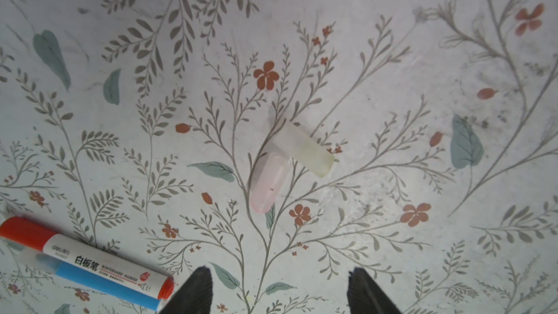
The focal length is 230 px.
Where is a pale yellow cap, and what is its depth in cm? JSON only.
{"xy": [307, 151], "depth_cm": 13.7}
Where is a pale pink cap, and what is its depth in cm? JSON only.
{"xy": [267, 182], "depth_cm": 14.7}
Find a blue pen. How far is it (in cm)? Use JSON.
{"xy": [105, 283], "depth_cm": 19.4}
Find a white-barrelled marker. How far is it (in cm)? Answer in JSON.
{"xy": [98, 263], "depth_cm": 18.7}
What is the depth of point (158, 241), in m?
0.188
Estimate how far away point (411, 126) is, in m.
0.130
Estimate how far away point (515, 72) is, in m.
0.114
